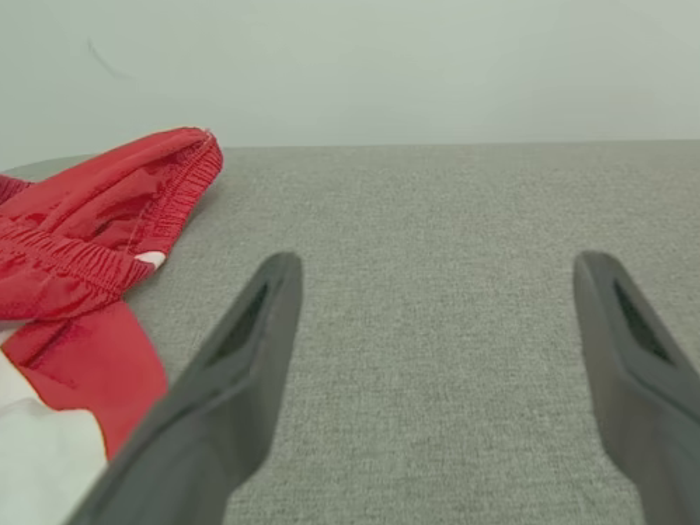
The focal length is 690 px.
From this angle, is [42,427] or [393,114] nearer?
[42,427]

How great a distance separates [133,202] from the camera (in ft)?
1.097

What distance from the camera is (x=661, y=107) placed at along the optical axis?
1.906 feet

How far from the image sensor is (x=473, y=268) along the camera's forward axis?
0.294 m

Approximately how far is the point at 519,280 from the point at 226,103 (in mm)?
389

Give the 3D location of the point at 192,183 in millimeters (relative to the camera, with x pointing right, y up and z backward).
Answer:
(-79, 40, -353)

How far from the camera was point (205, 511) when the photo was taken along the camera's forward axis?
77 millimetres

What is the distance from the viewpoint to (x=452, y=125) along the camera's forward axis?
59.9 cm

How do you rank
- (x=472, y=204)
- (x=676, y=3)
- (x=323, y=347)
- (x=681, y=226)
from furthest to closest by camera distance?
(x=676, y=3), (x=472, y=204), (x=681, y=226), (x=323, y=347)

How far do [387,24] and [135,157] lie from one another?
0.971 ft

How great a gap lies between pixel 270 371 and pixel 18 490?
5.36 inches

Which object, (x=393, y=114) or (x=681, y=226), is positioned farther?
(x=393, y=114)

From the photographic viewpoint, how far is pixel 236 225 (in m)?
0.347

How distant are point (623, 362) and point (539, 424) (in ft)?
0.496

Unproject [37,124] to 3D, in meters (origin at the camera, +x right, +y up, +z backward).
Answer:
(-0.270, 0.121, -0.613)

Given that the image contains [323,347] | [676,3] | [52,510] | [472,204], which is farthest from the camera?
[676,3]

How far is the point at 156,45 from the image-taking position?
1.888ft

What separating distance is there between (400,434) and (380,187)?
0.585 feet

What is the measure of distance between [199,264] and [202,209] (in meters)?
0.057

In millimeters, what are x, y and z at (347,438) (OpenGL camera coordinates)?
(0, -56, -224)

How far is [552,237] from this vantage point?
31.2 cm

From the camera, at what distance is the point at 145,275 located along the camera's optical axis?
0.297 m

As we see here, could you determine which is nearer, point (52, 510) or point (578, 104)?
point (52, 510)
